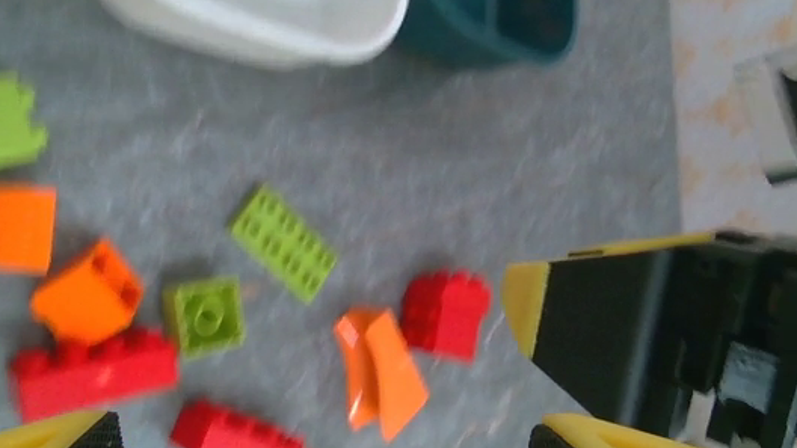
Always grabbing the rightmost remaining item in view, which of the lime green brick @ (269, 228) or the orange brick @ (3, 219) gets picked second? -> the orange brick
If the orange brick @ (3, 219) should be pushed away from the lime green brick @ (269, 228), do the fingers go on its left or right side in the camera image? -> right
